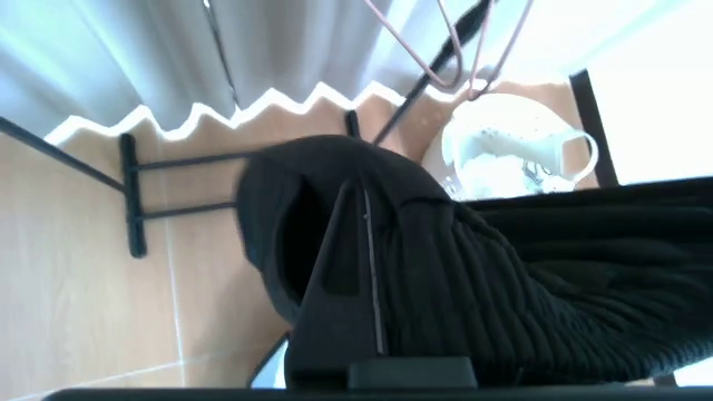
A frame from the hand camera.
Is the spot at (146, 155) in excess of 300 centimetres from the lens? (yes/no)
no
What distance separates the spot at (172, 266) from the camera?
117.2 centimetres
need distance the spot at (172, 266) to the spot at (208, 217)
19.1 centimetres
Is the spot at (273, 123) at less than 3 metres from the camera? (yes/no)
yes
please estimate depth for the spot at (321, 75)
121.5 centimetres
